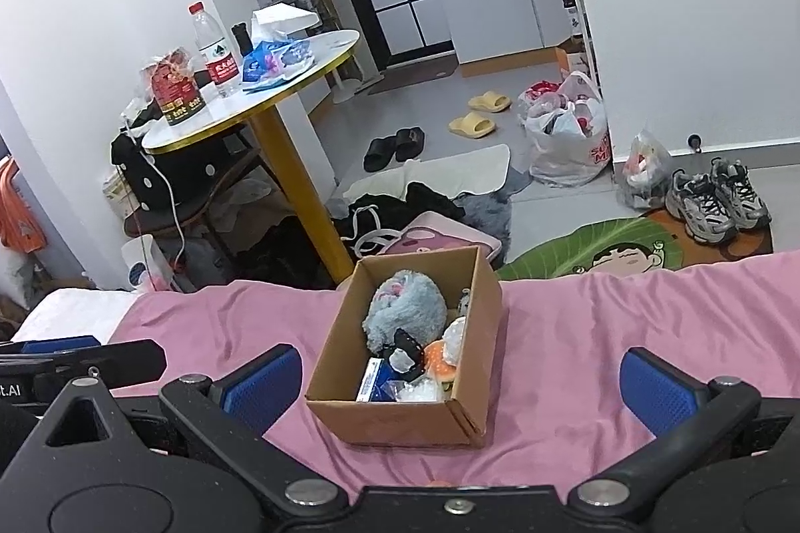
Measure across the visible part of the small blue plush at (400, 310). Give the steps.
Actual size ≈ 8.9 cm
Edge pixels: (368, 315), (445, 304)
Size in pixels = sqrt((445 - 368)^2 + (315 - 304)^2) = 78 px
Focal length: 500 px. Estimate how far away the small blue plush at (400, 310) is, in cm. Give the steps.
Depth = focal length * actual size / size in pixels = 500 * 8.9 / 78 = 57.1 cm
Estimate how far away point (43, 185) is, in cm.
126.6
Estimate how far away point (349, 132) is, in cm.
254.8
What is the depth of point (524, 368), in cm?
51.6
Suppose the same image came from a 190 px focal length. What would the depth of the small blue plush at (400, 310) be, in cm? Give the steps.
Depth = focal length * actual size / size in pixels = 190 * 8.9 / 78 = 21.7 cm
